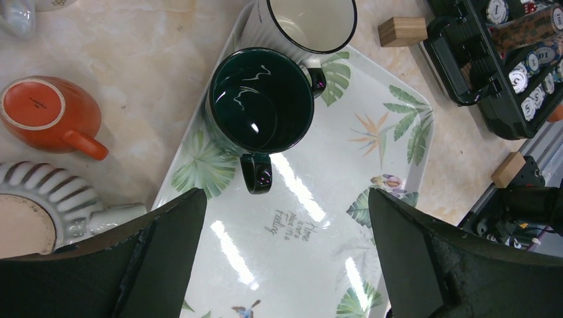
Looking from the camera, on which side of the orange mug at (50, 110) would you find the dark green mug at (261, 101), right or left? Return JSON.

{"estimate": "right"}

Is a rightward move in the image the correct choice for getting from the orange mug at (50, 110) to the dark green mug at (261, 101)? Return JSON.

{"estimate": "yes"}

